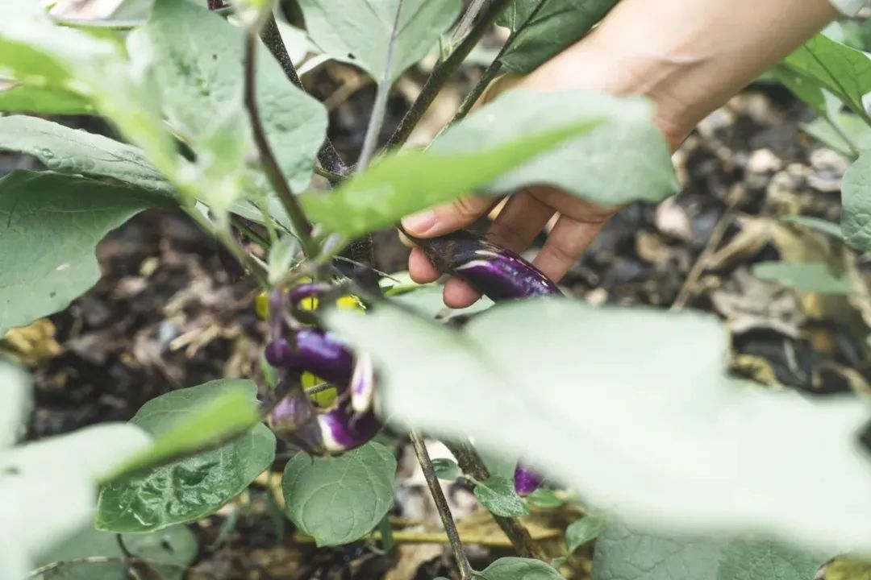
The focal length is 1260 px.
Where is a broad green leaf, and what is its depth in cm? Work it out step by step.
Pixel: (427, 178)
Edge pixels: (312, 217), (597, 123)
Span in pixels = √((597 - 312)² + (217 - 123)²) = 300 px
Real span ≈ 12.5 cm
Depth = focal length · real span / span in pixels = 1260 · 12.5 / 300 = 52.5 cm
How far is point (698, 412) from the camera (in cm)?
50.2
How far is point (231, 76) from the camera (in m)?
0.647
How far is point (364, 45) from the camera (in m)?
0.720
